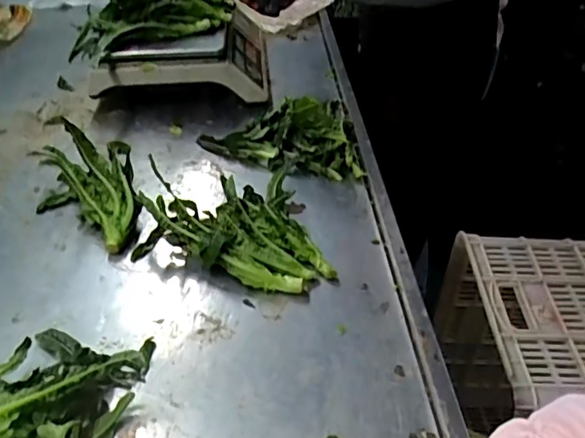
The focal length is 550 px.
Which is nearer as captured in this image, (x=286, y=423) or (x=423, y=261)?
(x=286, y=423)

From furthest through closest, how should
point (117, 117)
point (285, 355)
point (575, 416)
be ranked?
point (117, 117) > point (285, 355) > point (575, 416)

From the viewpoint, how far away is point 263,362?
1.896ft

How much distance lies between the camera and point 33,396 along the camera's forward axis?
1.575 ft

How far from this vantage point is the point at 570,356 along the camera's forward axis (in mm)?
856

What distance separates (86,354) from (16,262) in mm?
199

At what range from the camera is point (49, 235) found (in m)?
0.736

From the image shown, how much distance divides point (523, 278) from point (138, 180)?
2.244 ft

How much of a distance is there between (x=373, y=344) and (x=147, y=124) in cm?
57.7

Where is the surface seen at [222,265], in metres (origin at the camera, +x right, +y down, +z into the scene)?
(-0.085, 0.057, 0.662)

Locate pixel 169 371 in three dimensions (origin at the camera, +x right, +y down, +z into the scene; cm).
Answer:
(-12.9, 15.9, 56.8)

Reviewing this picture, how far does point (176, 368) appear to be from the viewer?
571 mm

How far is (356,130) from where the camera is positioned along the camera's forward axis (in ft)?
2.908

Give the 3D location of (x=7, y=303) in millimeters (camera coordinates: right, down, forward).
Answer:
(-335, 99, 641)

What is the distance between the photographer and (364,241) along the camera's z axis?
2.338 feet

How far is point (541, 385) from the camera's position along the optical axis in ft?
2.671

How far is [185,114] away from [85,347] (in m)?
0.497

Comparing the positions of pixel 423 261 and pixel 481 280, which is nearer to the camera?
pixel 481 280

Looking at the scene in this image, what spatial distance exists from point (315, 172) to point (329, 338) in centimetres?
30.9

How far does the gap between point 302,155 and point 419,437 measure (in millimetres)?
455

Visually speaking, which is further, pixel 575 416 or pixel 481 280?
pixel 481 280

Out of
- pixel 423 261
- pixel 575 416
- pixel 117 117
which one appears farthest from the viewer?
pixel 423 261

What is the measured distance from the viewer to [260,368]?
1.880 ft
